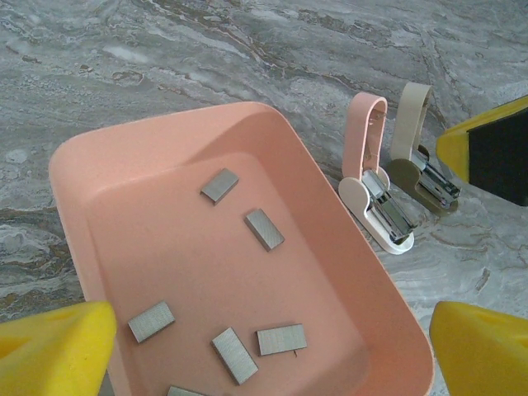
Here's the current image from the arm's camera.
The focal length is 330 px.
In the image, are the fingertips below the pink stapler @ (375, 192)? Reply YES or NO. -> YES.
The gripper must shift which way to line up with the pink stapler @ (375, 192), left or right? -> Right.
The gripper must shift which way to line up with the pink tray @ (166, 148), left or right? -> Left.
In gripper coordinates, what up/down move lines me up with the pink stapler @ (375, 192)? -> Down by 0.9 inches.
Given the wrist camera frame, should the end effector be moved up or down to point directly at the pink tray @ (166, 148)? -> Up.
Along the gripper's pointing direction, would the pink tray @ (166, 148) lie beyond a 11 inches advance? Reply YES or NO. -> NO.
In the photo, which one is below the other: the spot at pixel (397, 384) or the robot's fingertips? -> The spot at pixel (397, 384).
